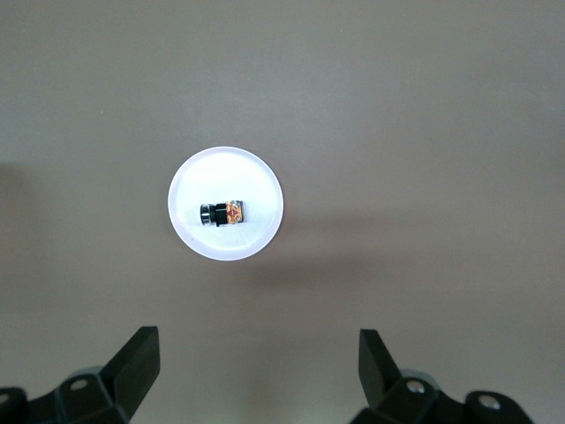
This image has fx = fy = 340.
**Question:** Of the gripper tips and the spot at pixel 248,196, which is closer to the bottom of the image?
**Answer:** The gripper tips are closer to the bottom edge than the spot at pixel 248,196.

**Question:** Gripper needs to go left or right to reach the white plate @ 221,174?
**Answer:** Left, that's it.

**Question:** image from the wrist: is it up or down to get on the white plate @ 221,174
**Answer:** Needs to go up.

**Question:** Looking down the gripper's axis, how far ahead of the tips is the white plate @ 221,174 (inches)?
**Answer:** The white plate @ 221,174 is 16.0 inches ahead.

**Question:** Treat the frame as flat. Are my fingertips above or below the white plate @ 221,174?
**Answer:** The fingertips appear below the white plate @ 221,174 in the frame.

